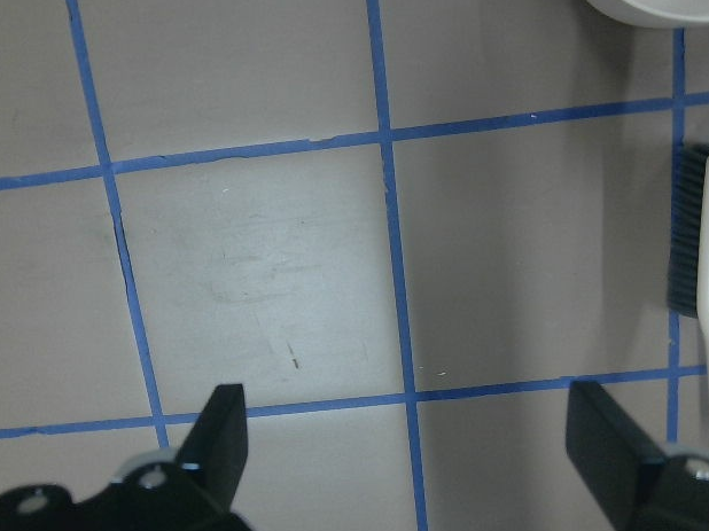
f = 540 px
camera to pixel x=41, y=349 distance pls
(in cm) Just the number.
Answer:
49.8
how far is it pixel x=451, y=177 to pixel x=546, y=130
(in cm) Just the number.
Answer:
8.6
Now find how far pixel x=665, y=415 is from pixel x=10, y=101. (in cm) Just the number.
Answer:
63.7
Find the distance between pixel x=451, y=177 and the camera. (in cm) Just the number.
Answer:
44.9
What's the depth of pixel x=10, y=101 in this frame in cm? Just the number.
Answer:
45.0
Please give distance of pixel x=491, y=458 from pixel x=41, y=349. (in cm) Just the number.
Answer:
42.9
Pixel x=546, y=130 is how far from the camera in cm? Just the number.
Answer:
43.7
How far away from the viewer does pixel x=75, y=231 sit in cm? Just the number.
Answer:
47.2
